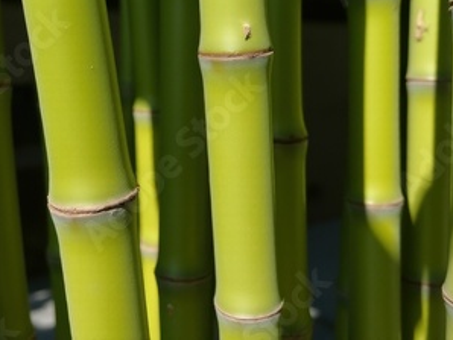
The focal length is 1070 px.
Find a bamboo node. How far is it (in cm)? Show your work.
Pixel: (91, 208)
Opposite edges: (52, 213), (136, 198)
Size in pixels = √((136 − 52)² + (213 − 198)²) = 85 px
Real size ≈ 5.2 cm
Distance = focal length × real size / size in pixels = 1070 × 5.2 / 85 = 65.5 cm
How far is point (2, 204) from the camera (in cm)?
79.7
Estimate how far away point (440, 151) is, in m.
0.891
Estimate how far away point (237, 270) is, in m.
0.696
